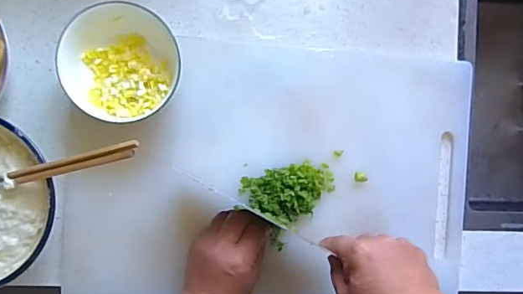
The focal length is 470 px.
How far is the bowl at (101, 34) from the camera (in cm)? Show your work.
Opposite edges: (54, 62), (181, 62)
True size ≈ 13.2 cm
Size in pixels = 181 − 54 = 127 px
Depth = focal length × true size ÷ size in pixels = 470 × 13.2 ÷ 127 = 48.9 cm
